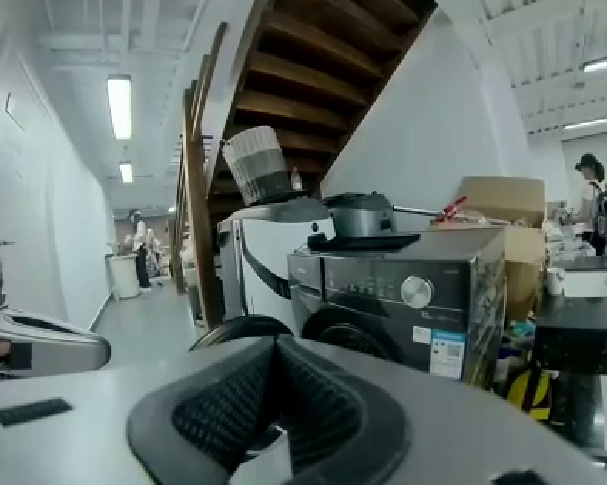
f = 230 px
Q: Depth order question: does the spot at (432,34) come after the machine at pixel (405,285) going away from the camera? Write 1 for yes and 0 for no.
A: 1
